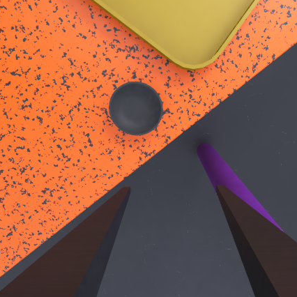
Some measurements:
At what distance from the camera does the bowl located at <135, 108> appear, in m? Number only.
0.354
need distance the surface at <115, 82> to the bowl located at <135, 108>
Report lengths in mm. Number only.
55
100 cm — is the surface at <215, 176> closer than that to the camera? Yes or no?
yes
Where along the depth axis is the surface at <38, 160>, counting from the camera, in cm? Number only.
40.3
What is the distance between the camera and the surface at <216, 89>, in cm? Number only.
33.5
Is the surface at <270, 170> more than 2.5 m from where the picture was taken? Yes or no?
no
